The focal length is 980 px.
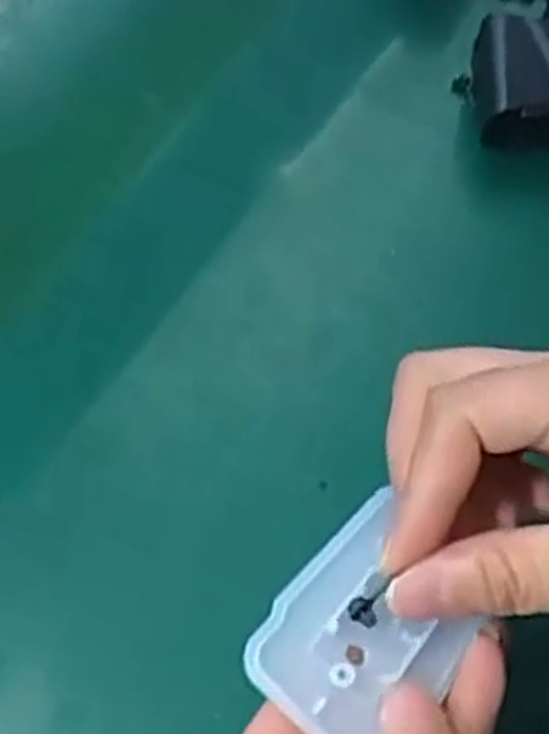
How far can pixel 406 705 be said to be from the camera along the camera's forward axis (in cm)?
22.9

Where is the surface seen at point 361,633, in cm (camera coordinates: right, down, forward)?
(2.2, 6.6, 24.3)

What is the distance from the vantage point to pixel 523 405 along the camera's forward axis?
0.227 meters

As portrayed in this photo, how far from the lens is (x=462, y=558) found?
234 millimetres

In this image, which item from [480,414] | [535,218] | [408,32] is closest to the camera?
[480,414]

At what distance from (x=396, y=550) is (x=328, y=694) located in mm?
37

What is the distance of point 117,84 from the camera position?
44.8 centimetres

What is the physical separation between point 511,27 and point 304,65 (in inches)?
3.51

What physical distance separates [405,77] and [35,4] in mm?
170

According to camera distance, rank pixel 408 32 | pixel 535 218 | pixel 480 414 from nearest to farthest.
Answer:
pixel 480 414, pixel 535 218, pixel 408 32

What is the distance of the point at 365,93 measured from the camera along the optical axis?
40.1 cm

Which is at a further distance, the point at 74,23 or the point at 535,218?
the point at 74,23

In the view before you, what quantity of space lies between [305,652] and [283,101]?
0.258 metres

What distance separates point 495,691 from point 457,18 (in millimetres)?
300

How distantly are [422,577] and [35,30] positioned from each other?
0.324 meters

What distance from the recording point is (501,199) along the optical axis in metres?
0.387

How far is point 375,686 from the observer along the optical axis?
237mm

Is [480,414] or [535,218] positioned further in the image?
[535,218]

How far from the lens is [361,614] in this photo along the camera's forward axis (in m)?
0.242

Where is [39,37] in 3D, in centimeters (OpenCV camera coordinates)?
(-10.6, -14.9, 44.6)

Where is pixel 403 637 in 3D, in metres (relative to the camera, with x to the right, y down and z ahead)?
(0.032, 0.067, 0.244)

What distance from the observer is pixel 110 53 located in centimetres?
44.4
